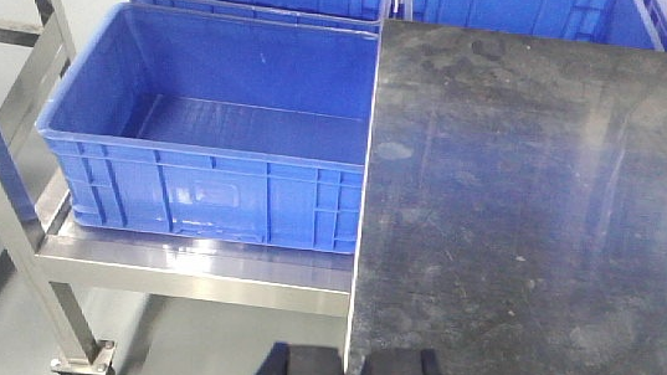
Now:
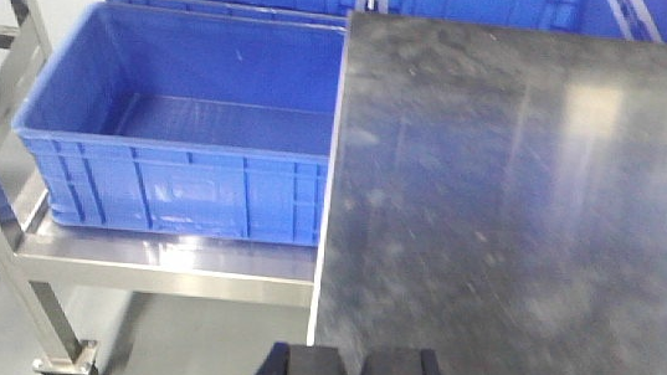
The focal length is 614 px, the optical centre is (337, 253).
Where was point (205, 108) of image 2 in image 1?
[227, 111]
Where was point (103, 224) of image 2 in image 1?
[124, 226]
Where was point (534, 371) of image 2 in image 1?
out of view
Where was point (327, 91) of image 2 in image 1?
[350, 95]
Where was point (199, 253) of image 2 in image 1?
[219, 258]
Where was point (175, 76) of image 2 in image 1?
[198, 78]
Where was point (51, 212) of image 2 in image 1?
[73, 213]
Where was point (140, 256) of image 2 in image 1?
[160, 259]
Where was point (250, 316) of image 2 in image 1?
[266, 318]
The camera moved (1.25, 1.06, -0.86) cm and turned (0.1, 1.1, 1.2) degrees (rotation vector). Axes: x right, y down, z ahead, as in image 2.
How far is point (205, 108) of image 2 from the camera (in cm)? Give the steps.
Same point in image 1: (227, 111)
Lens distortion: small
With the camera's turn undone = (227, 111) rotated by (-0.1, -1.1, -1.2) degrees = (212, 114)
Shift in x = 212 - 205 = 7 px, too small to triangulate
Estimated depth ≈ 106.0 cm
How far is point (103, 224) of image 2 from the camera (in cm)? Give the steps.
Same point in image 1: (124, 226)
Lens distortion: small
With the camera's turn undone = (124, 226) rotated by (-0.1, -1.1, -1.2) degrees = (110, 232)
Shift in y = 232 - 224 = 8 px, too small to triangulate
Estimated depth ≈ 86.7 cm
